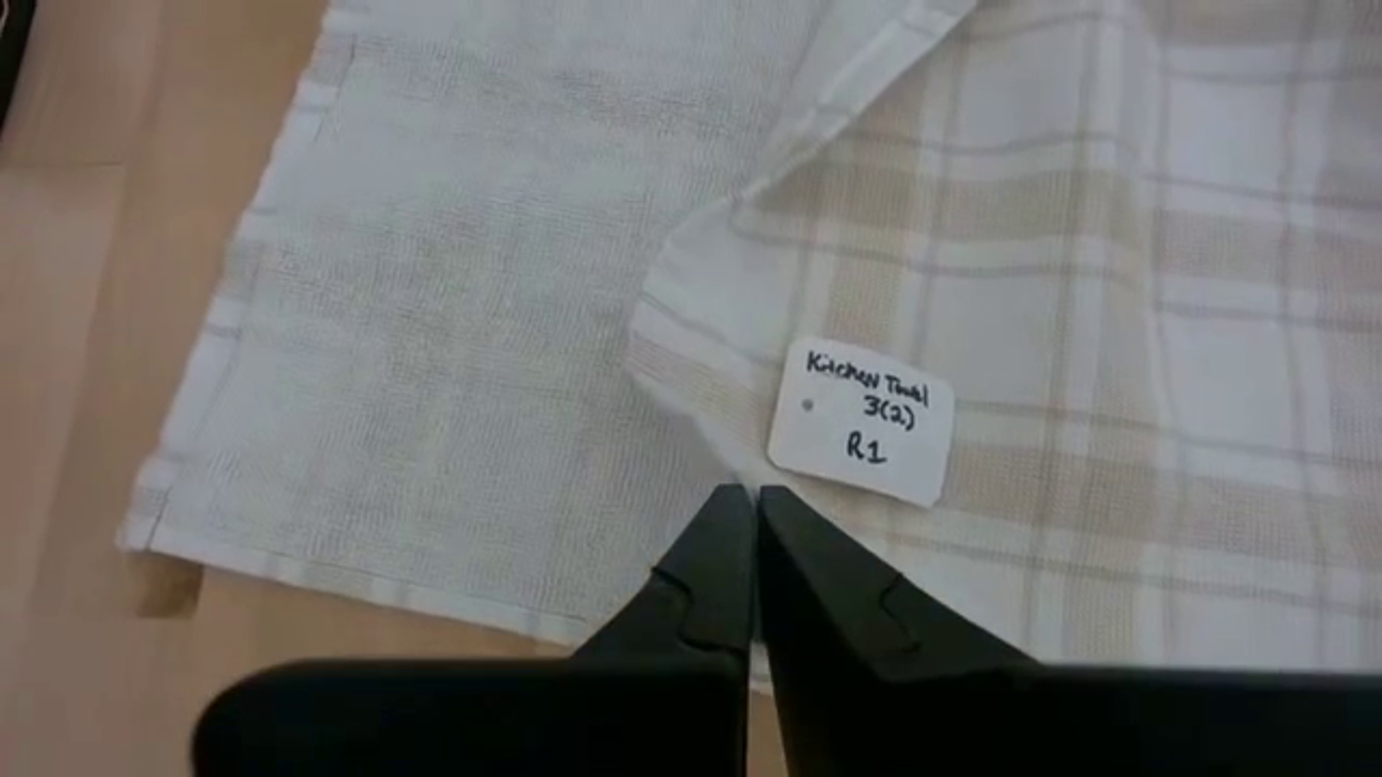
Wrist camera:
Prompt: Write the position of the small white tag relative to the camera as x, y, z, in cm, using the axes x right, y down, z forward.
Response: (4.3, 0.7, 18.4)

